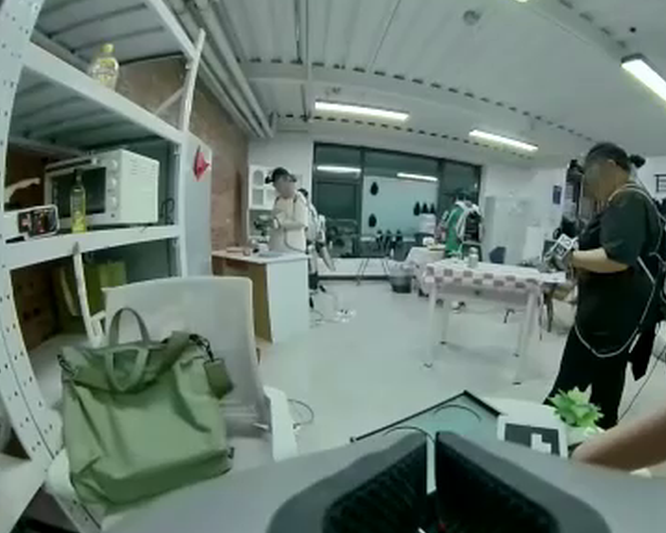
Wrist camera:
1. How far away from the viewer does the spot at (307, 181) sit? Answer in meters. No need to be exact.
4.55 meters.
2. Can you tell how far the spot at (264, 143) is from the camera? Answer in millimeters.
4497 millimeters.
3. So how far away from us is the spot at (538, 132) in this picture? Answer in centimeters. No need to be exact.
313 centimeters.
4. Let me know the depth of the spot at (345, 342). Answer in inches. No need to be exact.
95 inches.
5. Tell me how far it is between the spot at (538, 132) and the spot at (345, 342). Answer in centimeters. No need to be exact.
392 centimeters.
